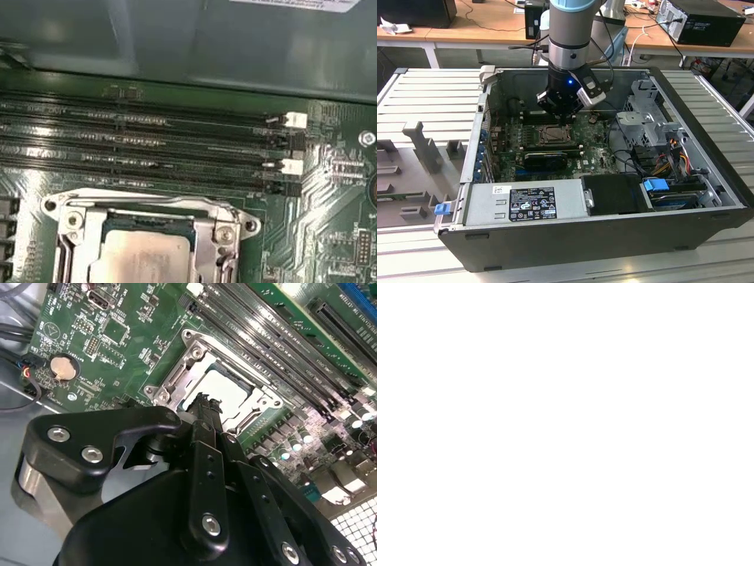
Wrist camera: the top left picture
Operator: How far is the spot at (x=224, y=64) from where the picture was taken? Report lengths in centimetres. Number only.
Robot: 17.5
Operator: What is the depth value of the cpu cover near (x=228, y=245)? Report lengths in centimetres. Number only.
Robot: 20.2
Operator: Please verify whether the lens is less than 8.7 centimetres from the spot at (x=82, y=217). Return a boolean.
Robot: false
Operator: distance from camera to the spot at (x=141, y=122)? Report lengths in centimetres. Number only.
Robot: 20.4
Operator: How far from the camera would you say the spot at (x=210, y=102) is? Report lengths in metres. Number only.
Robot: 0.208
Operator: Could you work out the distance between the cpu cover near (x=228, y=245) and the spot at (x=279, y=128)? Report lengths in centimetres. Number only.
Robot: 5.8
